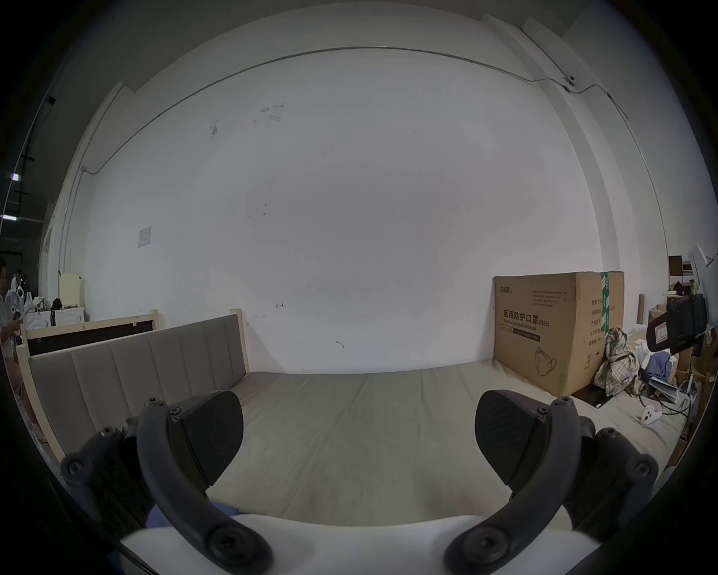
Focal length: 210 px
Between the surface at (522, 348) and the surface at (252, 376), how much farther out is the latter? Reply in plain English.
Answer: Seen from the camera, the surface at (252, 376) lies further off than the surface at (522, 348) by about 232 millimetres.
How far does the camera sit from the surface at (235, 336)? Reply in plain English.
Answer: The camera is separated from the surface at (235, 336) by 1033 millimetres.
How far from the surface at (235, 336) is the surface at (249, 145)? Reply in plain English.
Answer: The distance from the surface at (249, 145) to the surface at (235, 336) is 1273 millimetres.
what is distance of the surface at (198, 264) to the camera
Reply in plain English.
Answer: The scene depth at the surface at (198, 264) is 1141 millimetres.
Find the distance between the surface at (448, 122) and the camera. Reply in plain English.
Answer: In camera coordinates, the surface at (448, 122) has a depth of 1080 millimetres.
